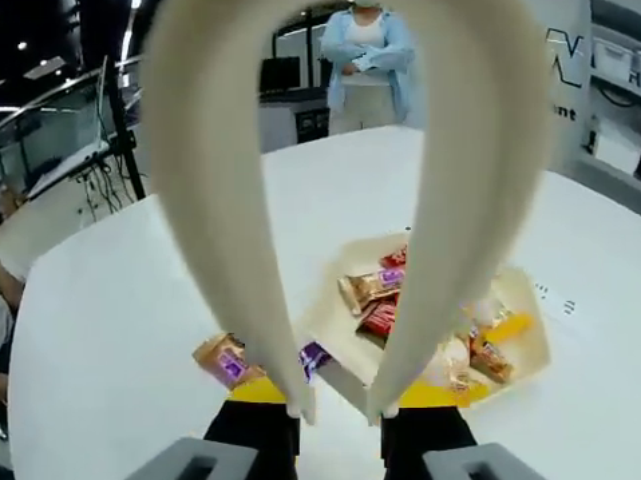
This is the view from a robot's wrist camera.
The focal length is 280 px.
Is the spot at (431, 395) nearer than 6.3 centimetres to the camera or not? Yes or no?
no
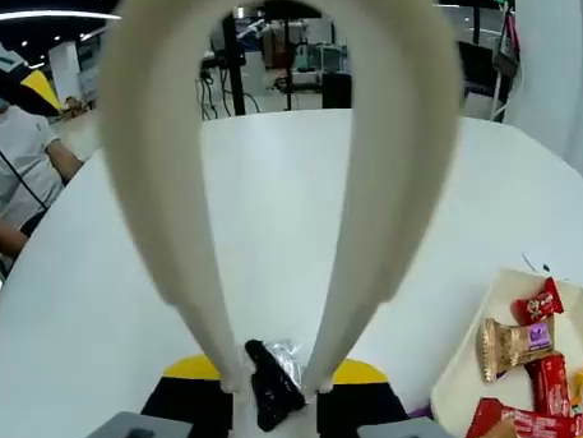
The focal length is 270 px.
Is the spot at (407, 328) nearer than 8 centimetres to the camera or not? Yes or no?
no
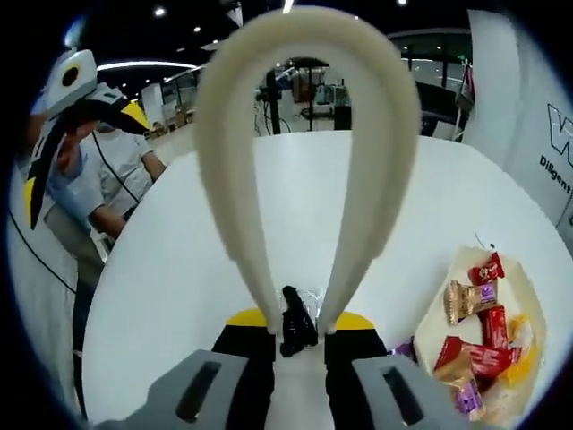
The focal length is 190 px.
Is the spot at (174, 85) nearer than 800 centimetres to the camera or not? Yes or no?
yes
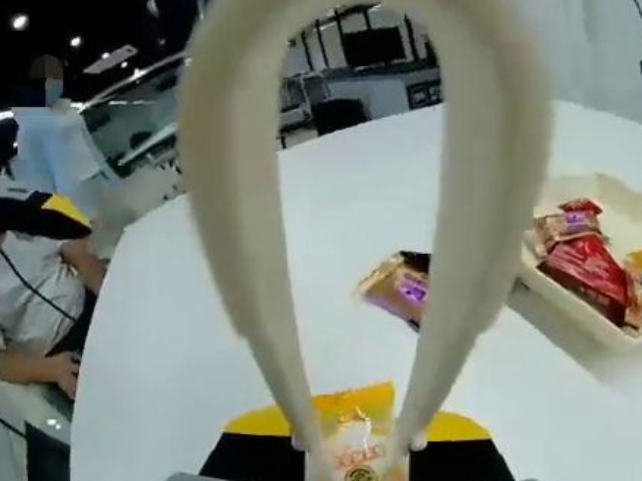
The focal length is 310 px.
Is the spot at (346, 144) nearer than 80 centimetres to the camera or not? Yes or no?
yes
